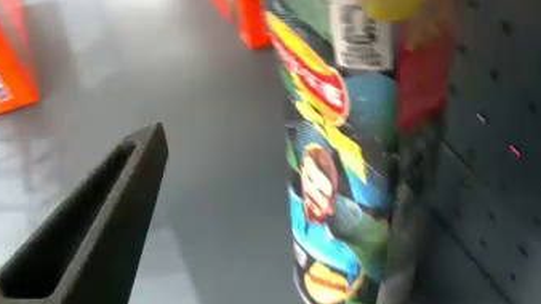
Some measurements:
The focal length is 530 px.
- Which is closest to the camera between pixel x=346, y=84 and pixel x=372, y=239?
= pixel x=346, y=84
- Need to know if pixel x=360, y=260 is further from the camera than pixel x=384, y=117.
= yes
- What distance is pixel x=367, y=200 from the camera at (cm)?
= 21.1
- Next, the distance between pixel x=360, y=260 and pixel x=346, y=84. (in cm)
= 9.8
